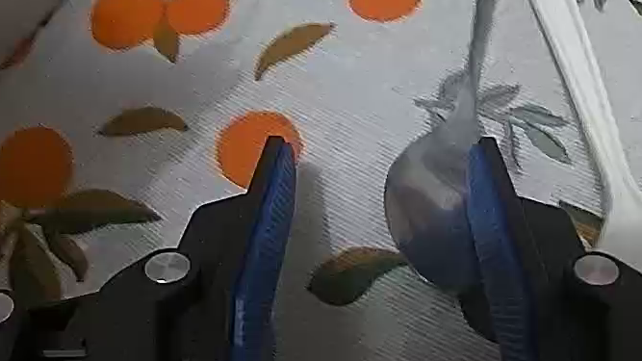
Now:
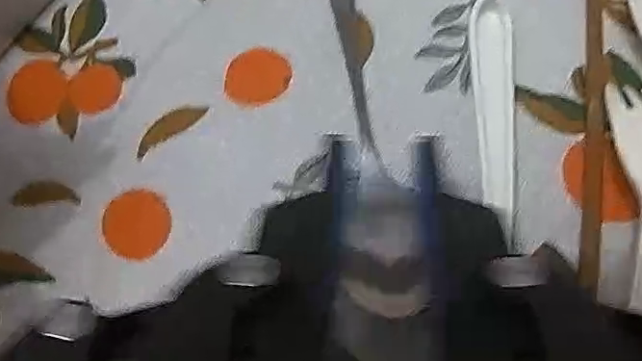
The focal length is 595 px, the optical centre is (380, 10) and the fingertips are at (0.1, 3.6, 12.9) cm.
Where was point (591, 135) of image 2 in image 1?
out of view
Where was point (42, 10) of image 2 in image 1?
out of view
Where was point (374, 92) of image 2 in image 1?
[512, 7]
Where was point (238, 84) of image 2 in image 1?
[364, 0]
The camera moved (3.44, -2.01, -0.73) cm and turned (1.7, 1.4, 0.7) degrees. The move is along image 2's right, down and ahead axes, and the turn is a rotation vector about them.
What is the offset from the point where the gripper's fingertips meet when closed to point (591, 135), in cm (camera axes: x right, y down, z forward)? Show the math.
Match in image 1: out of view, so can't triangulate
Estimated depth ≈ 15.8 cm
Right of the camera ≈ 6.0 cm
Down from the camera ≈ 3.5 cm
Offset = (right, down, depth) - fingertips = (6.0, 3.5, 15.8) - (0.1, 3.6, 12.9) = (5.9, -0.1, 2.9) cm
Is that point where the fingertips would close? no
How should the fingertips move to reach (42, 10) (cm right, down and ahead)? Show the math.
Match in image 1: out of view, so can't triangulate
Estimated depth ≈ 19.6 cm
Right of the camera ≈ -12.6 cm
Down from the camera ≈ 0.0 cm
Offset = (right, down, depth) - fingertips = (-12.6, 0.0, 19.6) - (0.1, 3.6, 12.9) = (-12.7, -3.6, 6.7) cm
Is that point where the fingertips would close? no
